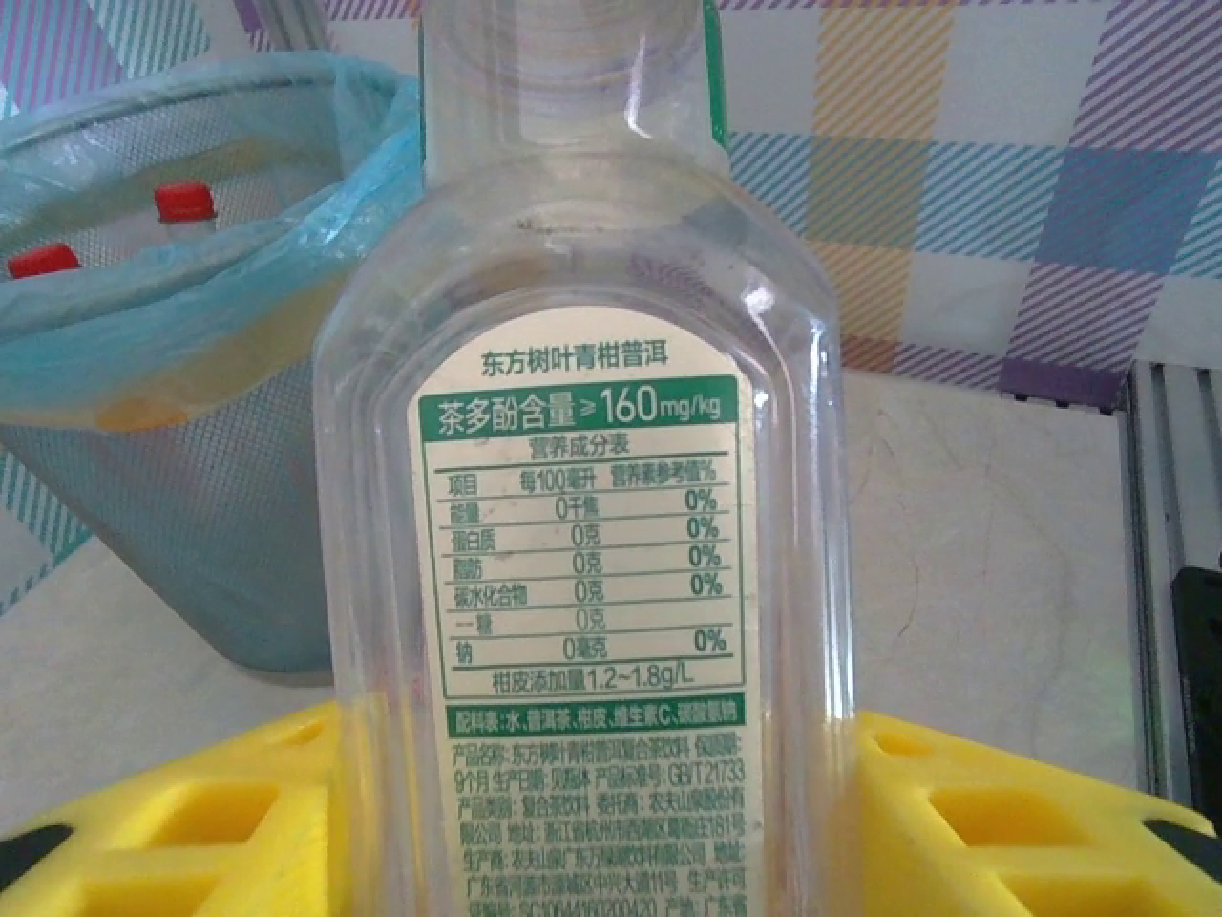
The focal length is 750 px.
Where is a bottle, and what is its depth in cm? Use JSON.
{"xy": [579, 434], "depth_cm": 6.6}
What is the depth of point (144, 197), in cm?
45.3
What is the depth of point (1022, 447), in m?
0.534
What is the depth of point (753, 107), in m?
0.580
